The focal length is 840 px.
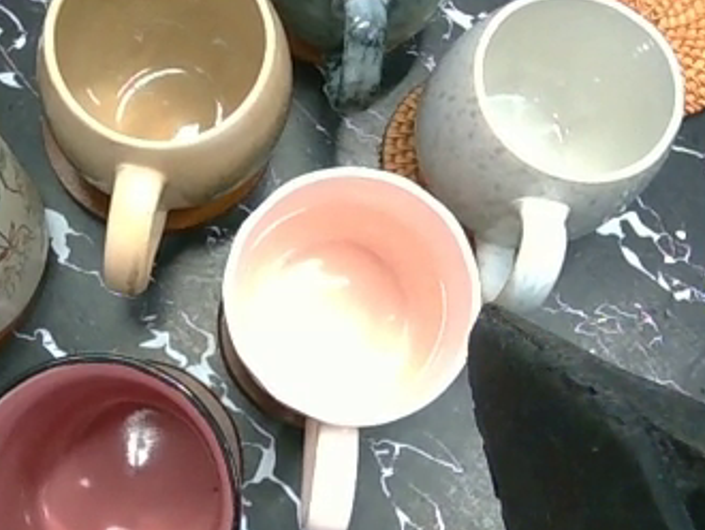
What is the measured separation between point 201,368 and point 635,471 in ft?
0.961

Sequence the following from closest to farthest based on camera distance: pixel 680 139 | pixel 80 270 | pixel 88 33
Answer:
pixel 88 33 → pixel 80 270 → pixel 680 139

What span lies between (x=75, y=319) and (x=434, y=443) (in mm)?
167

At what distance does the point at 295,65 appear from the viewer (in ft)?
1.328

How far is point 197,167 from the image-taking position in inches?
11.82

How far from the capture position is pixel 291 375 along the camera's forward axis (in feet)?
0.974

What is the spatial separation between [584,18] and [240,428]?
0.219m

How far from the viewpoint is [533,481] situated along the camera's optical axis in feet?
0.406

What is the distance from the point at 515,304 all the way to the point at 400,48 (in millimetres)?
157

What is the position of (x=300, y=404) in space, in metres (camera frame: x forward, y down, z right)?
(0.280, 0.046, -0.018)

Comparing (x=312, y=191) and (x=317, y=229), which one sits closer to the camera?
(x=312, y=191)

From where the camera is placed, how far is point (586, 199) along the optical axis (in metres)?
0.320

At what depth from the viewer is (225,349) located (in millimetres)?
367

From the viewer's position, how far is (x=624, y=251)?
0.409m

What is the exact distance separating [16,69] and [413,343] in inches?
8.99

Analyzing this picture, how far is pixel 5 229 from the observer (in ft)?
0.926

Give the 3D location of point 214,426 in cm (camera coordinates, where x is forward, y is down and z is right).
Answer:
(24.5, 4.7, -4.1)

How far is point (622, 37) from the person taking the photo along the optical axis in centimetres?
33.4

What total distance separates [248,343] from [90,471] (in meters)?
0.114

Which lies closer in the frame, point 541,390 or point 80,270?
point 541,390

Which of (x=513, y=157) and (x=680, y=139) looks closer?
(x=513, y=157)

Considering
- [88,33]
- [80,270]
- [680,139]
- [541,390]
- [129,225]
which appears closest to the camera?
[541,390]

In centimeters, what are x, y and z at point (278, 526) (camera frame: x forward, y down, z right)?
(36.2, 11.1, -3.2)
